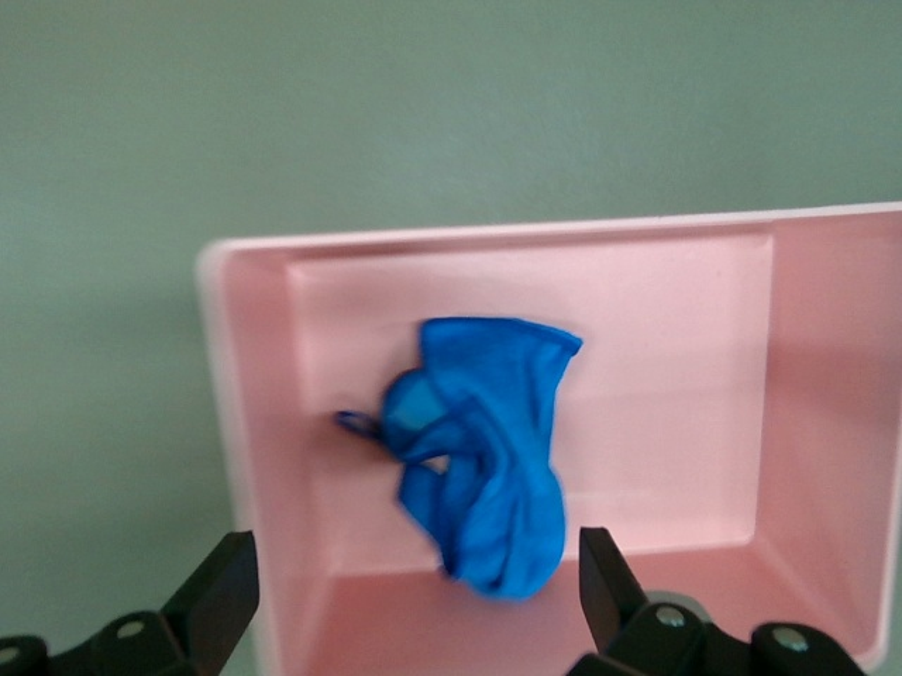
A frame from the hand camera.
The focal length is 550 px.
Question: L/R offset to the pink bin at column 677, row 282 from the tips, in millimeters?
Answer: 152 millimeters right

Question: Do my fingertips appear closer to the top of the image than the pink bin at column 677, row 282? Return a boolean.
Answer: false

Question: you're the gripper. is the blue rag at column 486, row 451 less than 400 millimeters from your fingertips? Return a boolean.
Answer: true

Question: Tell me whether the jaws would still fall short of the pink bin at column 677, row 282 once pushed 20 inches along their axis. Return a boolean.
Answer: false

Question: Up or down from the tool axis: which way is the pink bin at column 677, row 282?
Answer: up

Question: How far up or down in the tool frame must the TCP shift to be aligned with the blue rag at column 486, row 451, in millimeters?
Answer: 25 millimeters down

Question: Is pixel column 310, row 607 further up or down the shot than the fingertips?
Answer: down

